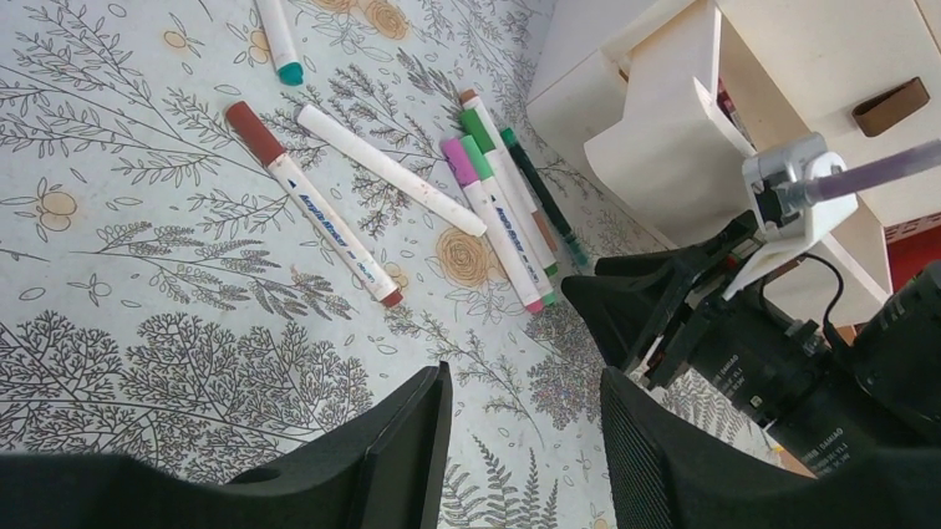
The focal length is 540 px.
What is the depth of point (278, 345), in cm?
24.8
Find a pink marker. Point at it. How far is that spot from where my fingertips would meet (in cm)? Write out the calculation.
Where the fingertips would meet: at (522, 372), depth ≈ 14.9 cm
Pink marker: at (452, 148), depth ≈ 33.9 cm
Ahead = object depth - fingertip depth = 33.9 - 14.9 = 19.0 cm
Right of the fingertips ≈ -4.7 cm
Down from the fingertips ≈ -11.7 cm
Straight-line distance = √(ahead² + right² + down²) = √(19.0² + (-4.7)² + (-11.7)²) = 22.8 cm
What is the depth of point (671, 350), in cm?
29.8
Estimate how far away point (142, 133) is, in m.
0.232
